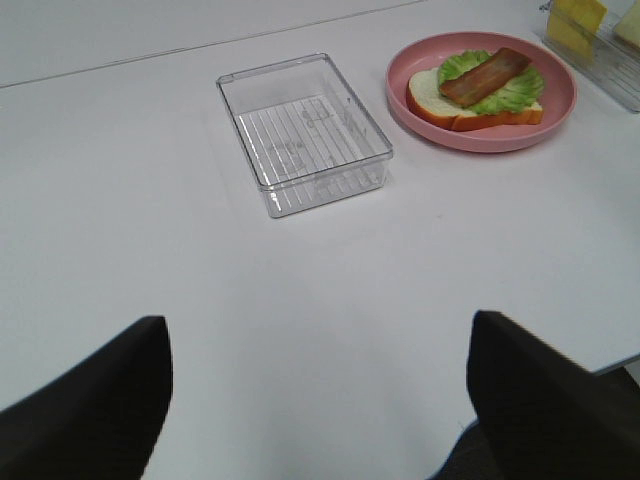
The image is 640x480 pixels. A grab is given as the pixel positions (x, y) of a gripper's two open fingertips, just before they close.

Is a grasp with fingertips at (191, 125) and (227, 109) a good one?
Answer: No

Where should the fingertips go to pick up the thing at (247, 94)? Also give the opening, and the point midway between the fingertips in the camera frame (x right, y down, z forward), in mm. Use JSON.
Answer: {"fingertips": [[325, 114], [369, 103]], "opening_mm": 52, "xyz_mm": [33, -122, 552]}

